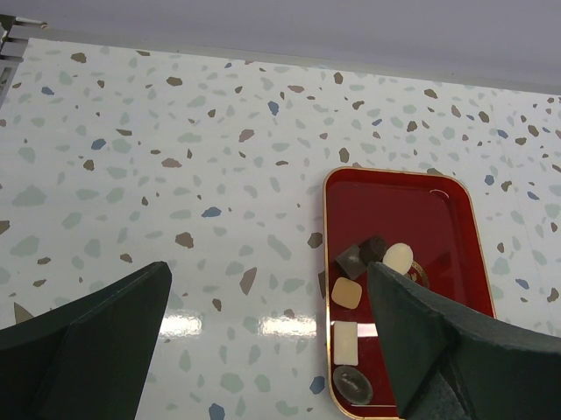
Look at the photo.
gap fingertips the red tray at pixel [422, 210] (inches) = 11.4
